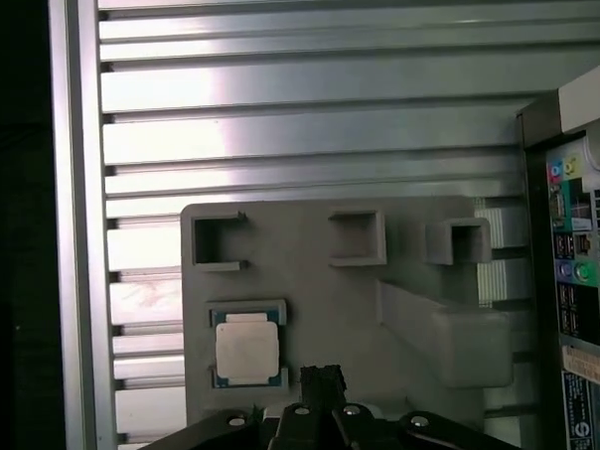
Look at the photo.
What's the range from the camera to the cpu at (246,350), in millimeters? approx. 268 millimeters
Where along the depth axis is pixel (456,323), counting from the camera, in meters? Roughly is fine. approx. 0.15 meters
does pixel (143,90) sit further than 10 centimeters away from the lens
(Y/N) Y
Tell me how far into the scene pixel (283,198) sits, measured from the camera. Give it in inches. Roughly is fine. approx. 12 inches
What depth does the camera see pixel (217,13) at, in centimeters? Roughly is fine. approx. 30 centimeters
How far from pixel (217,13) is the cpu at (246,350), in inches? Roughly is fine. approx. 10 inches
